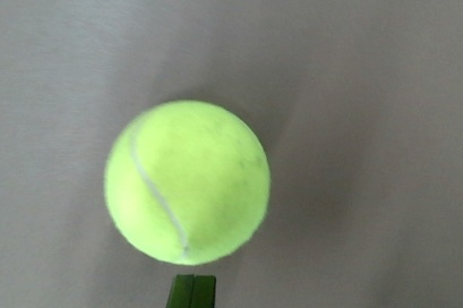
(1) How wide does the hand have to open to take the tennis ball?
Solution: 6.5 cm
